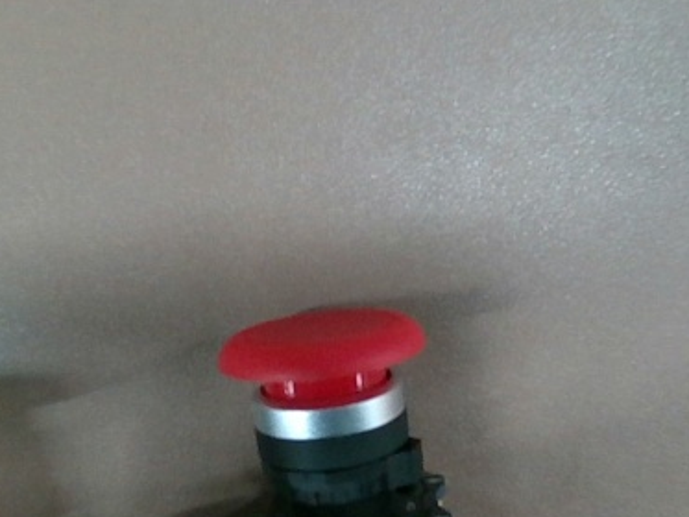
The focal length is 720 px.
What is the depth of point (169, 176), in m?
0.15
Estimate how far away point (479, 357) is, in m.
0.16
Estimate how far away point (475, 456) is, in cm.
16.0
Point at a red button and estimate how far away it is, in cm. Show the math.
Pixel: (320, 357)
Endpoints: (218, 358), (407, 358)
Apparent size = 407 - 218 = 189 px
Actual size ≈ 3.6 cm
Depth = focal length * actual size / apparent size = 720 * 3.6 / 189 = 13.7 cm
